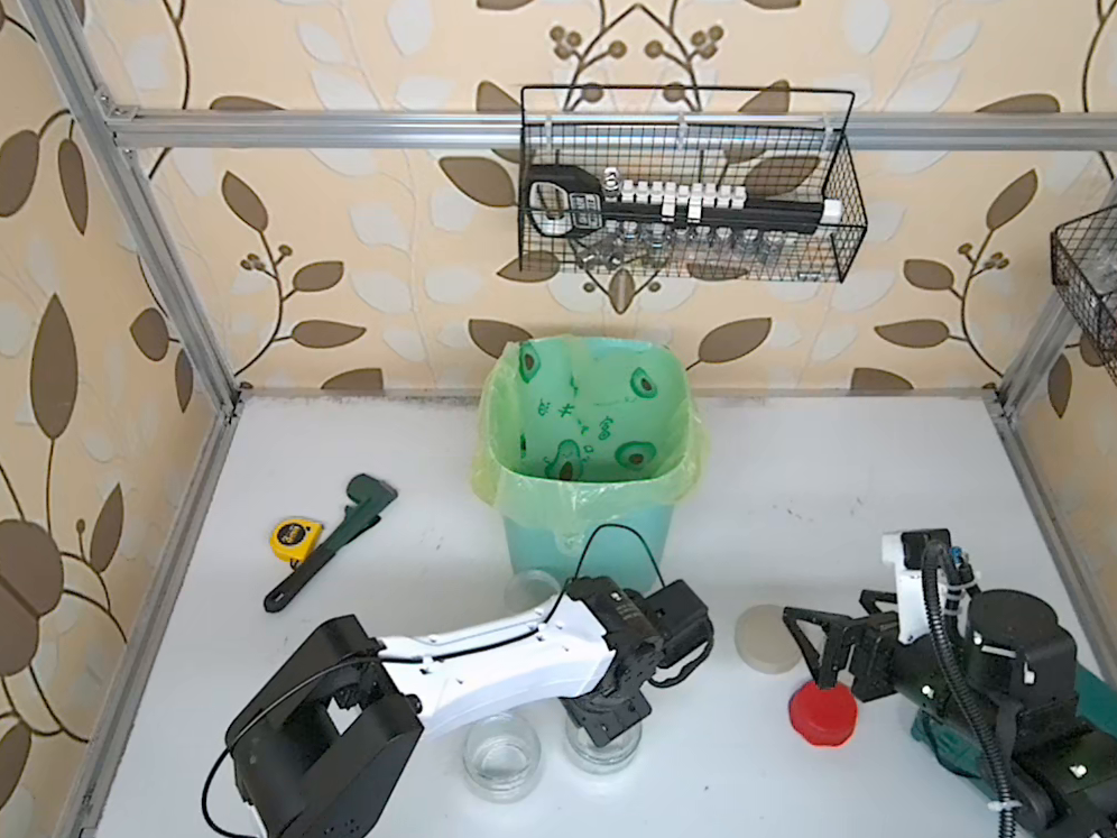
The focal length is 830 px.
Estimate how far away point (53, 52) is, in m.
0.855
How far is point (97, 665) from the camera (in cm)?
95.9
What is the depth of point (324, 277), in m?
1.111
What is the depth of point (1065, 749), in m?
0.560
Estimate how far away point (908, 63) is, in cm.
88.7
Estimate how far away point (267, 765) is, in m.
0.487
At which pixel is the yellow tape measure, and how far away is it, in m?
(292, 539), 1.037 m
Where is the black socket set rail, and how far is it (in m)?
(575, 199), 0.841 m
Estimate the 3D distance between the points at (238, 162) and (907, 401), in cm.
96.5
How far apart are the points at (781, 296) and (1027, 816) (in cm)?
74.7
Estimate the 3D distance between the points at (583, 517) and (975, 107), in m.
0.644
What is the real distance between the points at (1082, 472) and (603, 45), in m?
0.843
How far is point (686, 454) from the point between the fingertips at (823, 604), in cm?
19.1
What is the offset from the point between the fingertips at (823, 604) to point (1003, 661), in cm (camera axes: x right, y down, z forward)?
6.1, 0.8, -20.2
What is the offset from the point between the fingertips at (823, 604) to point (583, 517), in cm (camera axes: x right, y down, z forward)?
-22.3, -7.9, 3.4
